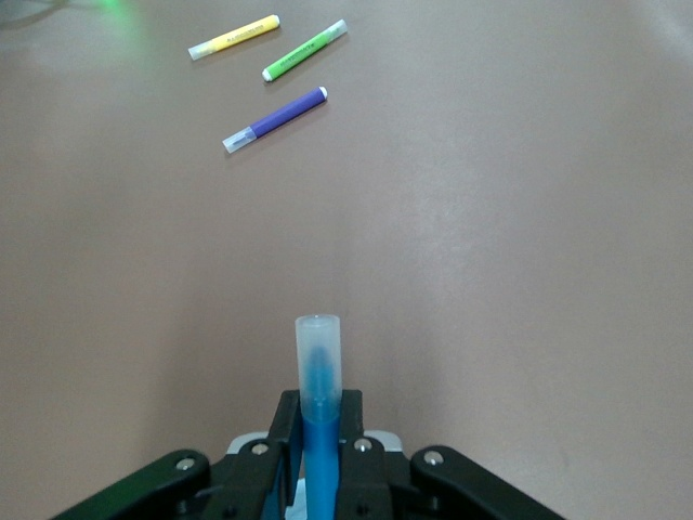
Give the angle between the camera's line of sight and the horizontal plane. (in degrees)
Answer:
57 deg
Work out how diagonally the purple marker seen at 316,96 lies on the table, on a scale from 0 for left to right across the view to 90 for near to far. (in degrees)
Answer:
31 deg
